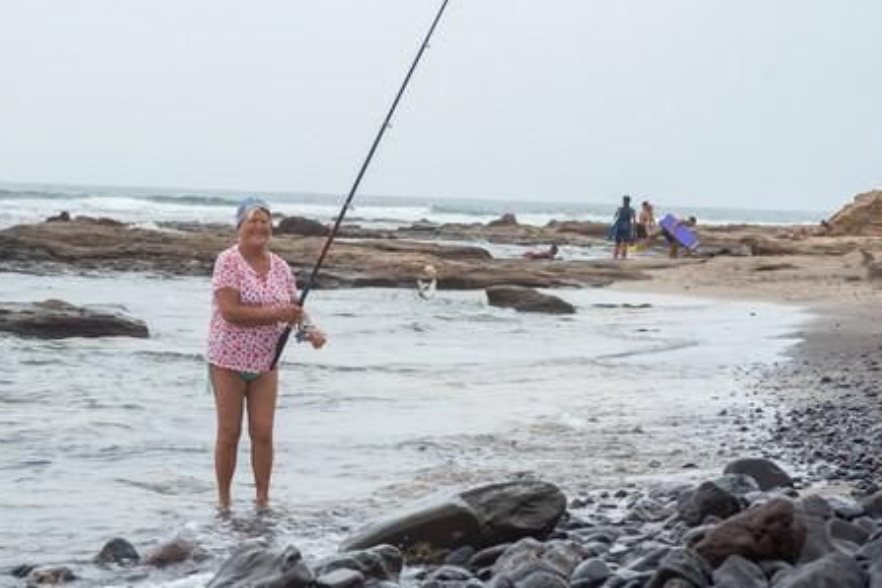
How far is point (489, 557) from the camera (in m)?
5.621
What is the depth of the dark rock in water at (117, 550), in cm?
602.5
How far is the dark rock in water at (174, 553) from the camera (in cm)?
599.6
